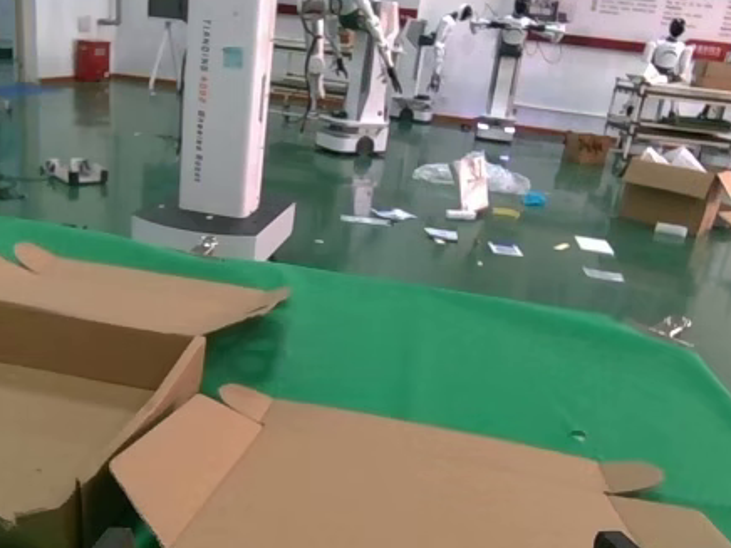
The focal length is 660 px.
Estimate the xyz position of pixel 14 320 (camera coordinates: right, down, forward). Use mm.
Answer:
(-273, 37, 489)

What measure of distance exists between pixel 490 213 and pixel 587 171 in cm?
223.6

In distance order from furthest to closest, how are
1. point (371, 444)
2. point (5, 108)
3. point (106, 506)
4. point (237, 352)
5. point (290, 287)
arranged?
point (5, 108) > point (290, 287) > point (237, 352) > point (371, 444) > point (106, 506)

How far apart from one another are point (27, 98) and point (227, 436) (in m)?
6.46

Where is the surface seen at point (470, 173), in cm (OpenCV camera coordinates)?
(67.6, -65.6, 435.7)

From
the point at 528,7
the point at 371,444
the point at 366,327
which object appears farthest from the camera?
the point at 528,7

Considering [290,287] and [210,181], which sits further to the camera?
[210,181]

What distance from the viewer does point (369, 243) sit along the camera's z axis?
3376 mm

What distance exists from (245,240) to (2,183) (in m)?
1.99

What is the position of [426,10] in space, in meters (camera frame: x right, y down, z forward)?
(0.589, -2.573, 6.465)

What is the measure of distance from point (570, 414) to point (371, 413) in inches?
6.59

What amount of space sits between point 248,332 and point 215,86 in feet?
6.62

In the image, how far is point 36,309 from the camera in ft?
1.59

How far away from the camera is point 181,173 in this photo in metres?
2.56

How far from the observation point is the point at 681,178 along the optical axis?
14.369 ft

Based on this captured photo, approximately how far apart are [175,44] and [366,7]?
256.7cm

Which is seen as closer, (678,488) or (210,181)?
(678,488)

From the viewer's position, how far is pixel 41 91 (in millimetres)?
6212

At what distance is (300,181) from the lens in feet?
14.40

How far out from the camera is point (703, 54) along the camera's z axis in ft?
20.78

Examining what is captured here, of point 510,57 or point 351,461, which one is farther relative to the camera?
point 510,57

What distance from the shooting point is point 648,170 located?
4480 mm

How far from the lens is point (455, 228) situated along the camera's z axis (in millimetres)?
3835
